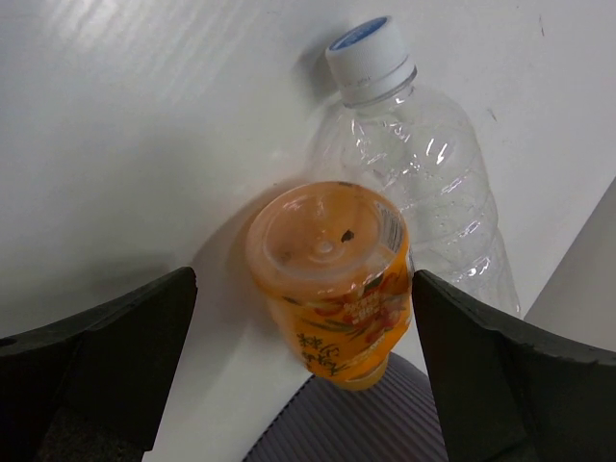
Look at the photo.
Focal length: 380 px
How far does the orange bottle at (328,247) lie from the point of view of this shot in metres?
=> around 0.142 m
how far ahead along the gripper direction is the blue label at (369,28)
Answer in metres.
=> around 0.069 m
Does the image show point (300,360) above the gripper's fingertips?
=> no
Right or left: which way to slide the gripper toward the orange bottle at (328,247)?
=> right
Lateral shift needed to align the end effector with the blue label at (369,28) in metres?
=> right: 0.025 m
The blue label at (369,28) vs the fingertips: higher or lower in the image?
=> higher
